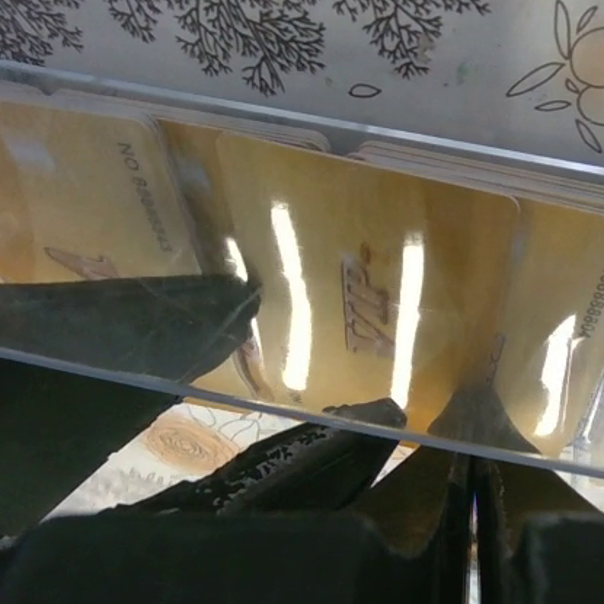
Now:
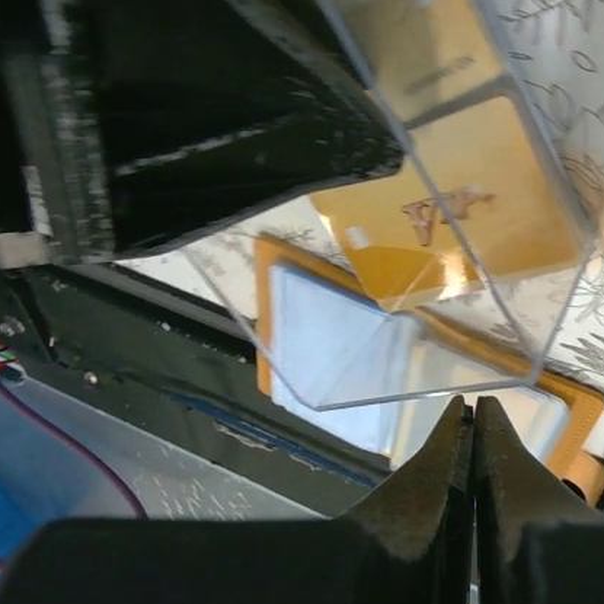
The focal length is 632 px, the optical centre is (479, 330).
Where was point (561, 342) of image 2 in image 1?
out of view
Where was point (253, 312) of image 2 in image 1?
hidden
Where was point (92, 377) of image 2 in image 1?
out of view
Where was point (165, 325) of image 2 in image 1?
hidden
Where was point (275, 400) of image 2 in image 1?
out of view
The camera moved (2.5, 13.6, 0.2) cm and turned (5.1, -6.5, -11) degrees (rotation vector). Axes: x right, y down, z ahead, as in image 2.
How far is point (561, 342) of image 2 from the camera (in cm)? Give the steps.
In image 1: out of view, so can't triangulate
Depth by eye ≈ 23.5 cm
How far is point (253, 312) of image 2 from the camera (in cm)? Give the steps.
In image 1: hidden, so can't triangulate
Depth by eye ≈ 29.7 cm
